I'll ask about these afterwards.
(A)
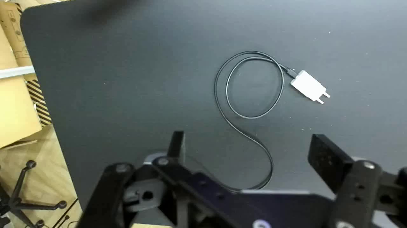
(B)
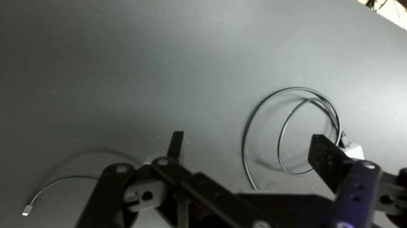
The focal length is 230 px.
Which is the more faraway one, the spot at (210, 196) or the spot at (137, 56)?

The spot at (137, 56).

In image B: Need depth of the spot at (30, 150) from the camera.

About 41.1cm.

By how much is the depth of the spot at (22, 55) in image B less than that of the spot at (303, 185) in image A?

24.3cm.

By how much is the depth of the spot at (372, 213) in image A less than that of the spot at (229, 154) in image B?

35.5cm.

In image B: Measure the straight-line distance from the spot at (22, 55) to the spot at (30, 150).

About 16.3cm.

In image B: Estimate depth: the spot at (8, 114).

About 39.6cm.

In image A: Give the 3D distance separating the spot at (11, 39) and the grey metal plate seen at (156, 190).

About 187.2cm.

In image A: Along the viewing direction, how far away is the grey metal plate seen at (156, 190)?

About 11.4cm.

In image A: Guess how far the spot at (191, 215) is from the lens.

About 10.1cm.

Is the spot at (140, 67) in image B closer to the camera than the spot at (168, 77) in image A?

Yes.

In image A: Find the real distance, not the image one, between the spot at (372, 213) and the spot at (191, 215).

About 6.7cm.

